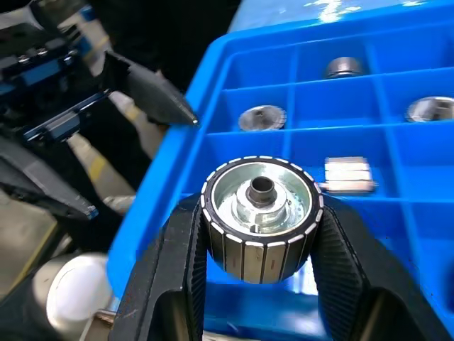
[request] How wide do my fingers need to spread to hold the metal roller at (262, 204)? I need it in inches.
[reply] Around 1.3 inches across.
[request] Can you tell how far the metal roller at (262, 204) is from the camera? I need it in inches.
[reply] The camera is 3.1 inches from the metal roller at (262, 204).
